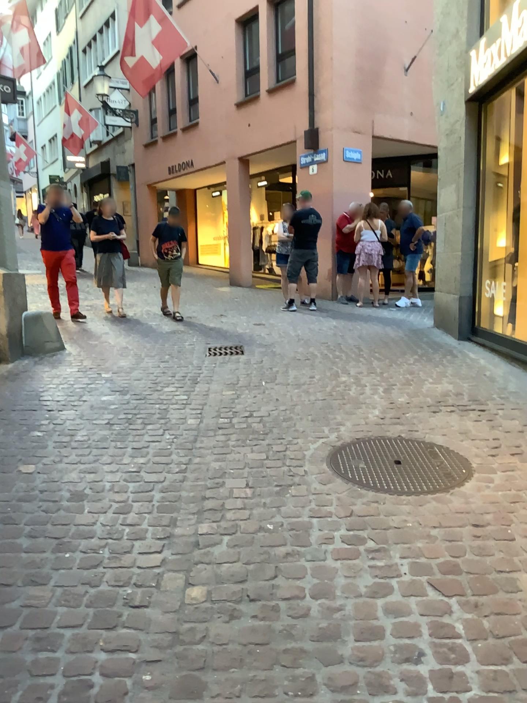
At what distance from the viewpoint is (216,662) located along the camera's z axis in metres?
1.66

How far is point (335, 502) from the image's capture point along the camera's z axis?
8.39ft

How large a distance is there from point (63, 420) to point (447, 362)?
10.0 ft

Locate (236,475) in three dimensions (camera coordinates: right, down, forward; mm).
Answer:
(-130, 648, 2881)

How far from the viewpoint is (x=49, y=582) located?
2039 mm

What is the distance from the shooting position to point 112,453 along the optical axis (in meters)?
3.15

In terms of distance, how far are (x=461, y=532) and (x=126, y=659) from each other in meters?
1.31

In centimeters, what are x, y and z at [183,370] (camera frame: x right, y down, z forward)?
(-65, 22, 480)

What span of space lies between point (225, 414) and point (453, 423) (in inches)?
55.3

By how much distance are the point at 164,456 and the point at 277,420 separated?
2.66 ft

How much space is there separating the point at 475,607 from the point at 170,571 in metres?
1.03

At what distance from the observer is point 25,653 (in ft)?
5.61

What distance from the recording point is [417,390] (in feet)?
13.6

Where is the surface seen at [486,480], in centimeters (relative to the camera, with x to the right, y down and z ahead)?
(103, 63, 270)

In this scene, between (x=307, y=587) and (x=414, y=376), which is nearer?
(x=307, y=587)

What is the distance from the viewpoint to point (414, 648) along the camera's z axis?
168 cm

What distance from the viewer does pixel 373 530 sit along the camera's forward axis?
2.31m

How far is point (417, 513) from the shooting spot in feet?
7.97

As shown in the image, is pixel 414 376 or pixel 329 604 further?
pixel 414 376

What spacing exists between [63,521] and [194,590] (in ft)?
2.52
